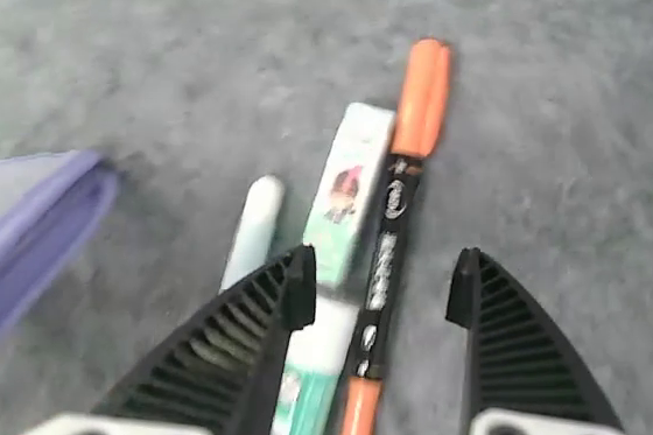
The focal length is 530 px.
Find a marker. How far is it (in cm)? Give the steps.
Location: (258, 223)
Opposite edges: (237, 230), (271, 240)
Apparent size = sqrt((271 - 237)^2 + (240 - 230)^2) = 35 px
Real size: about 1.3 cm
Distance from the camera = focal length * real size / apparent size = 530 * 1.3 / 35 = 19.7 cm
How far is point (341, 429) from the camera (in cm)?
17.7
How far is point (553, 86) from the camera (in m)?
0.18
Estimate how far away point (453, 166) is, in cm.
18.3
